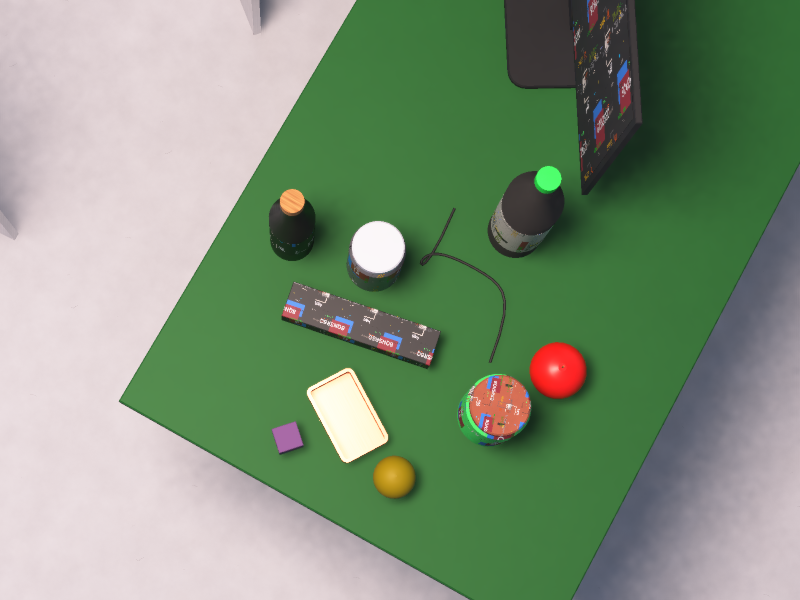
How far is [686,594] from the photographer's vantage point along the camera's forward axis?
2.841m

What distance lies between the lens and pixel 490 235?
2220 mm

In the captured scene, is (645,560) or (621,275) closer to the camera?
(621,275)

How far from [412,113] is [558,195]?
0.318 m

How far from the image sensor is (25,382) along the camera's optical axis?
9.275ft

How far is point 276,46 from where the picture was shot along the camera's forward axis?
9.709ft

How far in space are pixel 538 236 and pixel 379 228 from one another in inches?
8.12

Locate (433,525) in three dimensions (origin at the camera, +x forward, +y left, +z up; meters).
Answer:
(2.168, -0.045, -0.301)

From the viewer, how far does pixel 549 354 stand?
7.062ft

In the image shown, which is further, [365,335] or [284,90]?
[284,90]

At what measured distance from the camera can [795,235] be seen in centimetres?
296.4

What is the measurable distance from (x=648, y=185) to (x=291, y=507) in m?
0.929

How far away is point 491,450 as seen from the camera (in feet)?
7.186

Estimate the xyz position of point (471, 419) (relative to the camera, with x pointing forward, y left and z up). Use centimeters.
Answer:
(207.4, -9.1, -15.2)

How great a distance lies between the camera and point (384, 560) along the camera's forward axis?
9.240 feet

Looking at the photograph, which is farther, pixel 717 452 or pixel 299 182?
pixel 717 452

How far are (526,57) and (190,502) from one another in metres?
1.026
